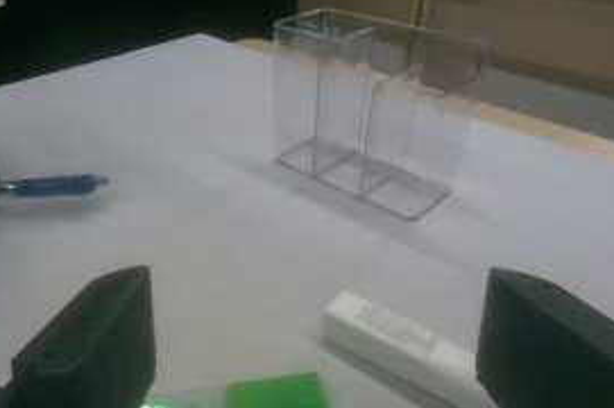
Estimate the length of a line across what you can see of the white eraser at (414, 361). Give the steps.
Real size ~ 2.3 cm
Endpoints: (405, 378), (430, 332)
Size in the image = sqrt((430 - 405)**2 + (378 - 332)**2) = 52 px
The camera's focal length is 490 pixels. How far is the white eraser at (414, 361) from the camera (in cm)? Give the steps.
Depth = focal length * real size / size in the image = 490 * 2.3 / 52 = 21.7 cm
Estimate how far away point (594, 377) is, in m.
0.070
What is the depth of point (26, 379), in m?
0.064
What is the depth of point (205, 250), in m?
0.302
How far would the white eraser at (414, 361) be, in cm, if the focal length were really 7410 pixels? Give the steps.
Depth = focal length * real size / size in the image = 7410 * 2.3 / 52 = 327.8 cm
